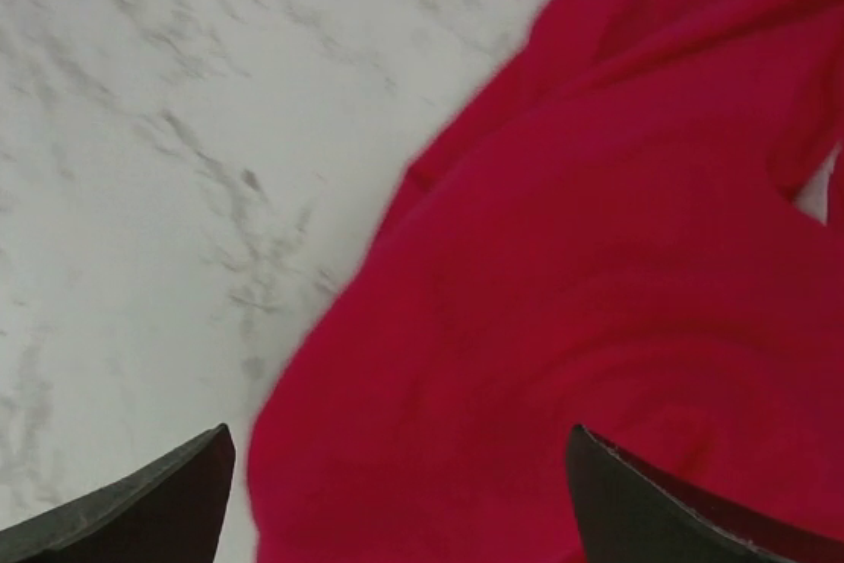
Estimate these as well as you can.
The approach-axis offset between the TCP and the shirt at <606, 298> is 12.8cm.
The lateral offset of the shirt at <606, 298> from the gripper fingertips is 10.0cm to the right.
